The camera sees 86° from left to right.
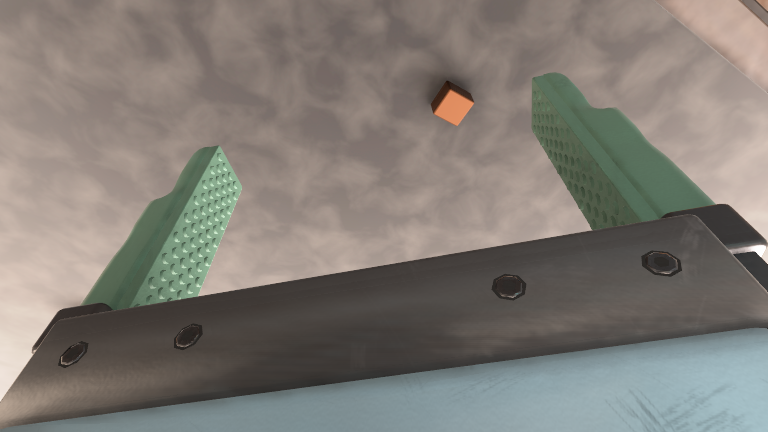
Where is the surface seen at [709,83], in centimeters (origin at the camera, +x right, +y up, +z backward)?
(32.8, 13.3, -41.7)

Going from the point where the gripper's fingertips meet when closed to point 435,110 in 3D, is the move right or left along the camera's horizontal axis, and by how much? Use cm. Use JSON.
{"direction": "right", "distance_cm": 5.3}

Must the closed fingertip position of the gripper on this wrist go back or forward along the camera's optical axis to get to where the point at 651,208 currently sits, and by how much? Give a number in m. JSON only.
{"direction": "back", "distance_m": 0.067}

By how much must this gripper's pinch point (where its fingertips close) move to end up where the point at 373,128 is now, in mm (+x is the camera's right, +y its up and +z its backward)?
(-8, 64, -287)

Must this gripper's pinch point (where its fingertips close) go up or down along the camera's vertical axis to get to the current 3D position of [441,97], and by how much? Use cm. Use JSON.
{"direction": "up", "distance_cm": 8.5}

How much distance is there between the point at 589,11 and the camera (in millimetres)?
369

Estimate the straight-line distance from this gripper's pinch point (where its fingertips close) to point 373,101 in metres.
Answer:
0.281

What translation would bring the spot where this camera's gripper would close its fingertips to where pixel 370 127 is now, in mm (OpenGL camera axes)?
(-11, 64, -286)

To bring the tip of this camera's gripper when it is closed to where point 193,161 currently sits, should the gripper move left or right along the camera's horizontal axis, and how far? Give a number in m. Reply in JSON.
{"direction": "left", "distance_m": 0.062}

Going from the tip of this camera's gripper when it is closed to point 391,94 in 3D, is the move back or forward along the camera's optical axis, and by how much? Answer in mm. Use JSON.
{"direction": "forward", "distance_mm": 263}

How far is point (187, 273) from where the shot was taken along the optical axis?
11.8 centimetres

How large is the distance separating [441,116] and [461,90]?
0.031 meters

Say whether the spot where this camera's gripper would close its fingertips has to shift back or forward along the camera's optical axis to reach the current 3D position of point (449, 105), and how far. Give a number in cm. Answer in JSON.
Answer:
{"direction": "forward", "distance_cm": 24.9}

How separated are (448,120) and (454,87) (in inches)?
1.24

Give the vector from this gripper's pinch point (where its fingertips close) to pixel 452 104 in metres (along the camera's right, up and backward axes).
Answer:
(0.069, 0.079, -0.249)

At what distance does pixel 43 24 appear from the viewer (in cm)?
36.0

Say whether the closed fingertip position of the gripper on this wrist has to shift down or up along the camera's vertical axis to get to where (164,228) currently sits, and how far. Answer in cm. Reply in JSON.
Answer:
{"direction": "down", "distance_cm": 3.2}

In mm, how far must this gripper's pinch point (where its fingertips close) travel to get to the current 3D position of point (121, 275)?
89

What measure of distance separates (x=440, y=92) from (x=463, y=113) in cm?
3.1

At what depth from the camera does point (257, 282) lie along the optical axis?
23.24 inches
